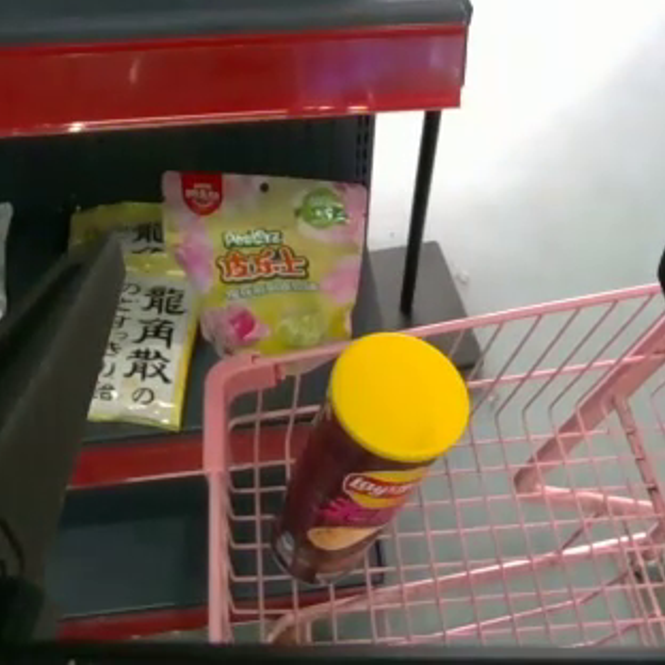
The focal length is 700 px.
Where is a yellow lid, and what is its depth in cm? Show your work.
Pixel: (395, 388)
Edge pixels: (348, 346), (449, 447)
Size in the image = √((449 - 348)² + (447 - 346)²) = 143 px
Physical size ≈ 6.6 cm
Depth = focal length × physical size / size in the image = 700 × 6.6 / 143 = 32.3 cm
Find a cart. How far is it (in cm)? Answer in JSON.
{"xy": [580, 568], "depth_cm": 102.2}
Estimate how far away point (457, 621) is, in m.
0.961
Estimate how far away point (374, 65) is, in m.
0.320
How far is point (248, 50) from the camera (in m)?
0.311
